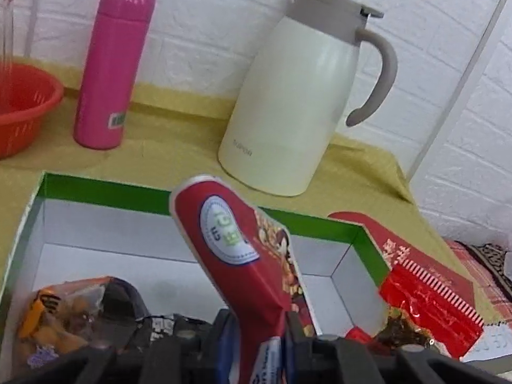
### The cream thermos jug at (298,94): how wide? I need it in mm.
147 mm.

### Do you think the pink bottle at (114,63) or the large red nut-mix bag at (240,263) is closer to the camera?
The large red nut-mix bag.

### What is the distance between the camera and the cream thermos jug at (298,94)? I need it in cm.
43 cm.

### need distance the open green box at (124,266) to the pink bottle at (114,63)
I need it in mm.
231 mm.

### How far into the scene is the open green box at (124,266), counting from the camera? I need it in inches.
12 in.

